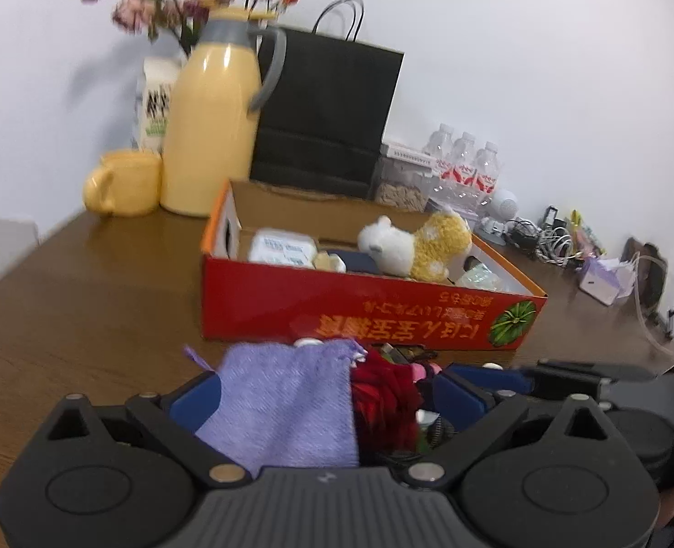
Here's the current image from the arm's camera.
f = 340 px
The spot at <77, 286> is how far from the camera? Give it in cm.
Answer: 25.0 cm
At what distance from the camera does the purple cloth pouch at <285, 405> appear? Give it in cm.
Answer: 18.5 cm
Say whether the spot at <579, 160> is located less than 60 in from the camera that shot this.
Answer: yes
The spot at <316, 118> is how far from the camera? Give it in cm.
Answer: 56.1 cm
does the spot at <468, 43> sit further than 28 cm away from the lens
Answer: yes
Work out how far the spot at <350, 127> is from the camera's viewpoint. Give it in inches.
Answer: 22.6 in
